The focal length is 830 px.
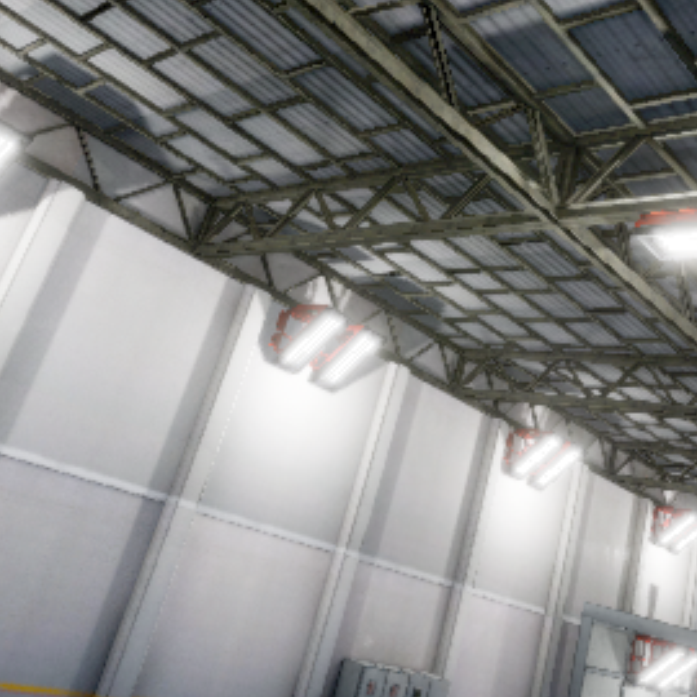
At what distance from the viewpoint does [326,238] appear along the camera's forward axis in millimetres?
12202

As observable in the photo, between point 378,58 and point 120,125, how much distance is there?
717 centimetres

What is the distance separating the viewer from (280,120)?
11242 millimetres

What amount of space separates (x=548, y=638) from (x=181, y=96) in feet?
55.6

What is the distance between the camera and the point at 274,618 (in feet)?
53.8

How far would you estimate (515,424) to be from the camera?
21.3 m

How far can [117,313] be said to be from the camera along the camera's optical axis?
45.7 feet

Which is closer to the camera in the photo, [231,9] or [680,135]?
[680,135]

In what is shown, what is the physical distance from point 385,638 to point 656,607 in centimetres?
1215

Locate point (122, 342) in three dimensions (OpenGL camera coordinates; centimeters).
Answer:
(-366, 21, -1404)

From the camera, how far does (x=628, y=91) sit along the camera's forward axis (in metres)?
8.32

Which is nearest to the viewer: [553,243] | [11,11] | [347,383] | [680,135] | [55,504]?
[680,135]

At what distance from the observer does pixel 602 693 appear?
812 inches

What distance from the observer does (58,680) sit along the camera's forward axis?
13.7 m

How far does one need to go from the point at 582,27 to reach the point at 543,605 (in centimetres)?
1785

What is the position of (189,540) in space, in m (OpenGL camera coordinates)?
(-2.66, -3.16, -15.09)

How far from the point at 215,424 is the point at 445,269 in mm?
4917

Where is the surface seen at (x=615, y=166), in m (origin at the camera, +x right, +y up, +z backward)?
(3.04, 2.08, -8.95)

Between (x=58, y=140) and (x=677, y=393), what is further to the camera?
(x=677, y=393)

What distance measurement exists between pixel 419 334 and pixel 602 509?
9286 mm

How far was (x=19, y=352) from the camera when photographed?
42.5 ft

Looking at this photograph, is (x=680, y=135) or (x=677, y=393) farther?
(x=677, y=393)

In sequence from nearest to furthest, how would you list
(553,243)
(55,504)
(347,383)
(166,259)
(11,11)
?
(11,11)
(553,243)
(55,504)
(166,259)
(347,383)
